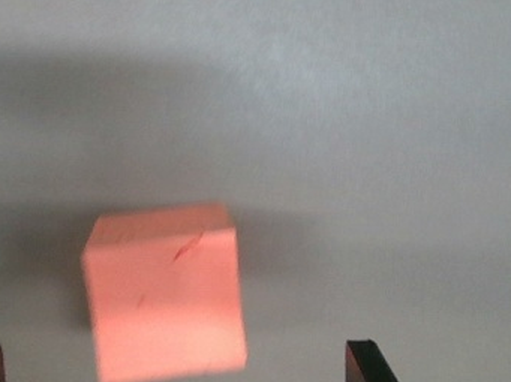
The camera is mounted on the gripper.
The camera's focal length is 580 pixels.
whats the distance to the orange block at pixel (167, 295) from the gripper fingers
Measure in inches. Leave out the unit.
3.0
